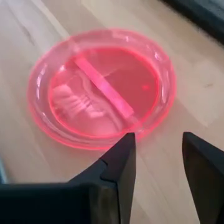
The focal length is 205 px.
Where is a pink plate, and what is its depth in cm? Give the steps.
Position in the image: (102, 87)
Endpoints: (30, 112), (171, 66)
Apparent size = sqrt((171 - 30)^2 + (112 - 66)^2) = 148 px
Real size ≈ 16.4 cm
Depth = focal length * real size / apparent size = 205 * 16.4 / 148 = 22.7 cm
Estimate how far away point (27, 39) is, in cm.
26.9
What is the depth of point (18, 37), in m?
0.270
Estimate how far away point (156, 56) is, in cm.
25.1
